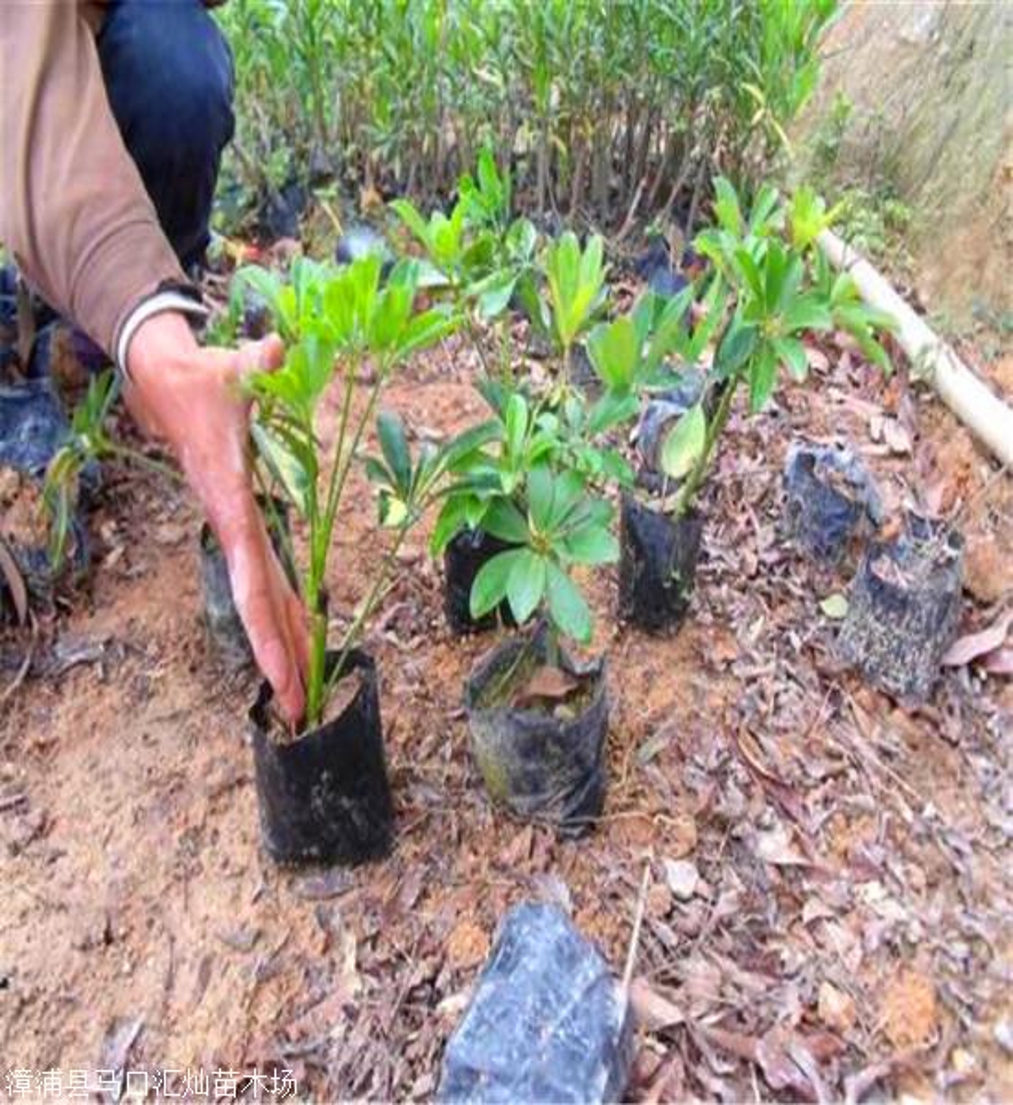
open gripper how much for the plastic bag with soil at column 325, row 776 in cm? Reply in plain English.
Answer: Looks like 6.2cm.
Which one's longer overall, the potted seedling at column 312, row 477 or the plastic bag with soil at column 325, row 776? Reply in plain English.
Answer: The potted seedling wins.
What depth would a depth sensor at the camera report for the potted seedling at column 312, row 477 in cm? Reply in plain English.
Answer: The depth is 75.6cm.
